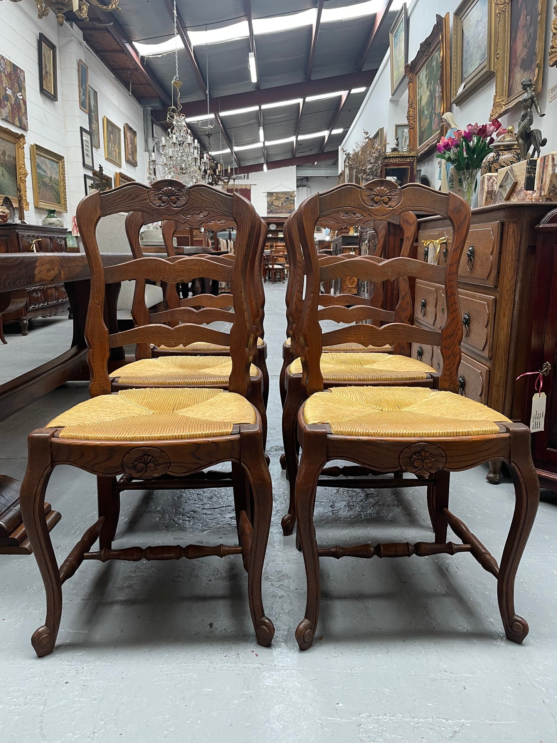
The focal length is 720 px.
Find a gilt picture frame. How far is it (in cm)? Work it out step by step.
Location: (429, 88)
Endpoints: (420, 158), (440, 16)
Span in the image = √((440 − 420)² + (158 − 16)²) = 143 px
Physical span ≈ 95.6 cm
Depth = focal length × physical span ÷ span in the image = 720 × 95.6 ÷ 143 = 481.3 cm
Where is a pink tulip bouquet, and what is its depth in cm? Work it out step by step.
Location: (469, 145)
Endpoints: (440, 159), (502, 127)
Span in the image = √((502 − 440)² + (159 − 127)²) = 70 px
Physical span ≈ 28.2 cm
Depth = focal length × physical span ÷ span in the image = 720 × 28.2 ÷ 70 = 290.1 cm
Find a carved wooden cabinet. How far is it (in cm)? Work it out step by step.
Location: (487, 302)
Endpoints: (484, 403), (488, 206)
Span in the image = √((488 − 484)² + (403 − 206)²) = 197 px
Physical span ≈ 64.3 cm
Depth = focal length × physical span ÷ span in the image = 720 × 64.3 ÷ 197 = 235.0 cm
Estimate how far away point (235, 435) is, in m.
1.63
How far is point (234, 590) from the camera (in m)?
1.85
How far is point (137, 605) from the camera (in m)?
1.80
